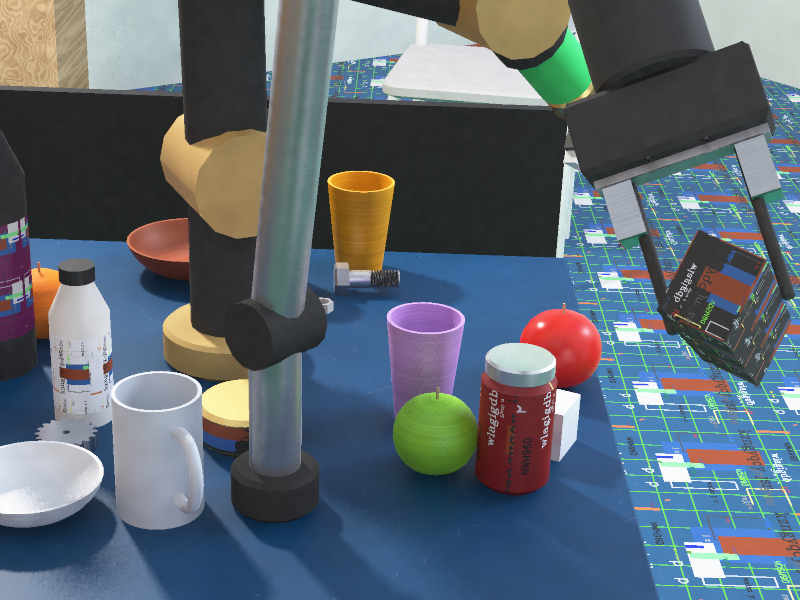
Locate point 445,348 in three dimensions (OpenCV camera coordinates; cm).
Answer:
(3.9, 4.1, 120.7)

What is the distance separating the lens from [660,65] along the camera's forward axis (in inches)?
31.86

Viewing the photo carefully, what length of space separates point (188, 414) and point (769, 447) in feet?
5.699

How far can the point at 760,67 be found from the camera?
5132 millimetres

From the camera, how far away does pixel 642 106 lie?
812 mm

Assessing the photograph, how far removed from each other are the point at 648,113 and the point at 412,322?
19.02 inches

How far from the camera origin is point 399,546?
107.2cm

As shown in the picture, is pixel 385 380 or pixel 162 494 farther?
pixel 385 380

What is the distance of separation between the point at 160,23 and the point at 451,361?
144.08 inches

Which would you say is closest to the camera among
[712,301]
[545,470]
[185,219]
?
[712,301]

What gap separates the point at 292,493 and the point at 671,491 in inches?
57.07

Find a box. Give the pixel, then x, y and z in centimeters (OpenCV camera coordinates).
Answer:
[727, 307], at (16.3, 0.4, 70.5)

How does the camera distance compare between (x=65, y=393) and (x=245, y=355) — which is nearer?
(x=245, y=355)

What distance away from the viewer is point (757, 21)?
16.733 feet

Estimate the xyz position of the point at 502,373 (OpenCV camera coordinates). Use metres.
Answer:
(0.080, 0.057, 1.105)

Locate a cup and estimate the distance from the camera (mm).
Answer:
(360,217), 1527 mm

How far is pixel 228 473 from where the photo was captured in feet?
3.813

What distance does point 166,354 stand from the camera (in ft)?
4.390

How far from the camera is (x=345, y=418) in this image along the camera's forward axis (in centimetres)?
125.8
